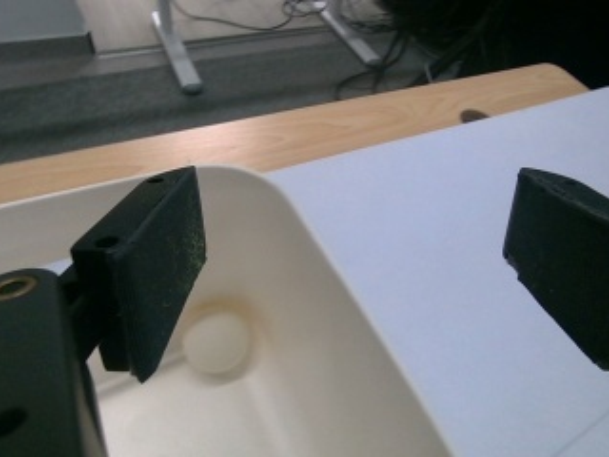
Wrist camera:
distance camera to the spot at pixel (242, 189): 18.2cm
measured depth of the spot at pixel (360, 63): 184.0cm
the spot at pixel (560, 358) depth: 30.6cm
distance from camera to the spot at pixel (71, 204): 16.5cm
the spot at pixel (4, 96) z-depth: 139.5cm
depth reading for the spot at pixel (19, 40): 147.3cm
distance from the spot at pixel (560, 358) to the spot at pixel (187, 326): 27.7cm
